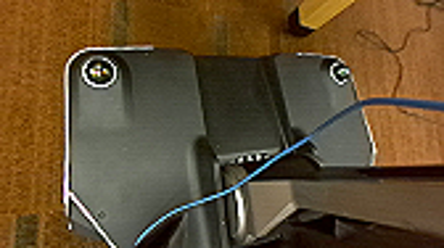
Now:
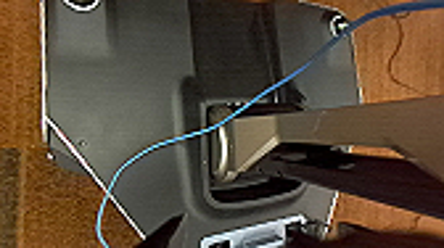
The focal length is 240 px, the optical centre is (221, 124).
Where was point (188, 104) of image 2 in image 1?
[203, 165]
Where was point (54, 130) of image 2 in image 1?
[75, 204]
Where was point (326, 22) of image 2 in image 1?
[326, 69]
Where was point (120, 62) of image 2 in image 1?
[136, 130]
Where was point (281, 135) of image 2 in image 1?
[298, 201]
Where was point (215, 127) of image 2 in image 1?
[230, 191]
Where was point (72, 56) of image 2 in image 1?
[92, 130]
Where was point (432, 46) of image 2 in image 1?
[433, 73]
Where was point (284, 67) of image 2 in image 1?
[291, 117]
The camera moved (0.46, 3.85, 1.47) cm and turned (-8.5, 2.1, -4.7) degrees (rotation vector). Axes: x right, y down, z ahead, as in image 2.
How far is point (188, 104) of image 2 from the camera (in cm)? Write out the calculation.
Match in image 1: (203, 165)
Lens distortion: small
Without the rotation = (203, 165) rotated by (8.5, -2.1, 4.7) degrees = (193, 127)
Shift in y = 127 − 104 = 23 px
Pixels from centre = 127 − 124 = 3 px
Depth = (focal length × move down − pixels from centre × move ahead) ÷ shift = (240 × 3.85 − 3 × 1.47) ÷ 23 = (924 − 4.41) ÷ 23 = 919.59 ÷ 23 = 40.0 cm
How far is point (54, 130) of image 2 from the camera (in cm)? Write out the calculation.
Match in image 1: (75, 204)
Lens distortion: small
Without the rotation = (75, 204) rotated by (8.5, -2.1, 4.7) degrees = (63, 155)
Shift in y = 155 − 130 = 25 px
Pixels from centre = 155 − 124 = 31 px
Depth = (focal length × move down − pixels from centre × move ahead) ÷ shift = (240 × 3.85 − 31 × 1.47) ÷ 25 = (924 − 45.57) ÷ 25 = 878.43 ÷ 25 = 35.1 cm
